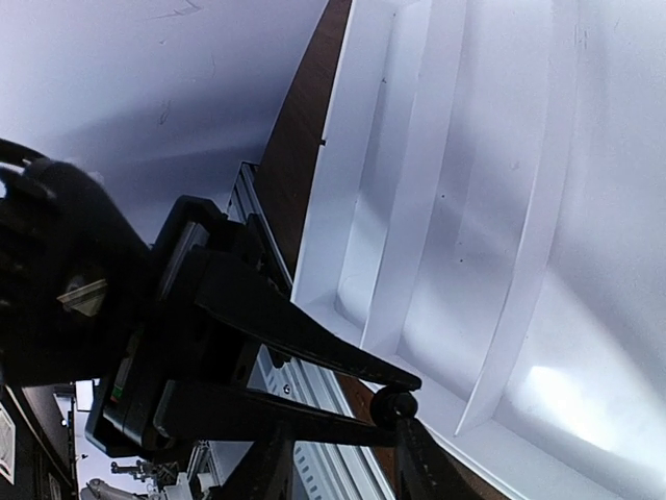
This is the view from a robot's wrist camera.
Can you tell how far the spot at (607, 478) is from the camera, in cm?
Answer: Its depth is about 10.0 cm.
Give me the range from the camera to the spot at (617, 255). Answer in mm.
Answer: Roughly 116 mm.
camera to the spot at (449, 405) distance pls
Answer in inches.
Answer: The depth is 6.6 in.
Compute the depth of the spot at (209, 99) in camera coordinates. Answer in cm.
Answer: I'd estimate 44.3 cm.
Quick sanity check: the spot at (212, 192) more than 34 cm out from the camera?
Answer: Yes.
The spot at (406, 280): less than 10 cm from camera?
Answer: No.
